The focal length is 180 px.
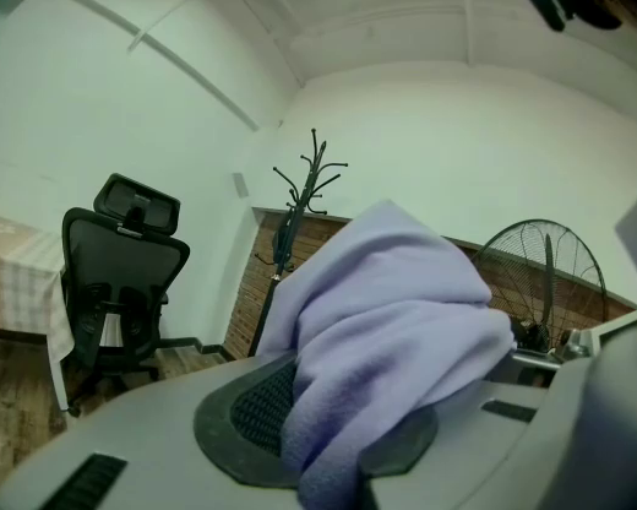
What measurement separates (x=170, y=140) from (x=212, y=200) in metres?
0.548

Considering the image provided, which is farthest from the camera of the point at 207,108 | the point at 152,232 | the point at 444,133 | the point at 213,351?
the point at 213,351

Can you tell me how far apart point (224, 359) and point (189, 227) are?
118.2cm

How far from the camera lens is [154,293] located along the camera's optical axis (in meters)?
0.652

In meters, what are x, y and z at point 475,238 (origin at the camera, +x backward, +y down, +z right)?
(-0.751, -0.085, 0.757)

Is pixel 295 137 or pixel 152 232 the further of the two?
pixel 295 137

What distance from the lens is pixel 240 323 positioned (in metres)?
1.427

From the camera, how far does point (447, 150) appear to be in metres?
0.897

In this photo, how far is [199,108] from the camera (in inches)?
39.86

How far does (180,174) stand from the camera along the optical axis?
1064mm

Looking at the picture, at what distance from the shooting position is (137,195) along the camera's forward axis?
42.4cm

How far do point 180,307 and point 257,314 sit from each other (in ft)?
2.146

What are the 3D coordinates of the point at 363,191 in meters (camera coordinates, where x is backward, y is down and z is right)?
(-1.073, -0.378, 0.269)

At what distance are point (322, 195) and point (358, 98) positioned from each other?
0.975 metres

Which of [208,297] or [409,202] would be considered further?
[208,297]

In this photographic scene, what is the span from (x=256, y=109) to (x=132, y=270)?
1.635 metres

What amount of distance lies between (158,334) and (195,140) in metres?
1.322

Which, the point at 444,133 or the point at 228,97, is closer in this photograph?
the point at 444,133

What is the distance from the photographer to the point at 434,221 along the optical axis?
2.822ft

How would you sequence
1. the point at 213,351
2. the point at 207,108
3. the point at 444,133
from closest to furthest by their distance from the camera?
the point at 444,133 < the point at 207,108 < the point at 213,351

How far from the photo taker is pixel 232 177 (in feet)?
4.638

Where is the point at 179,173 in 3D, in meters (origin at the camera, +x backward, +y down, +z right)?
(-1.056, -0.595, -0.975)

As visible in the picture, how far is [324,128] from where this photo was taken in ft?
4.467
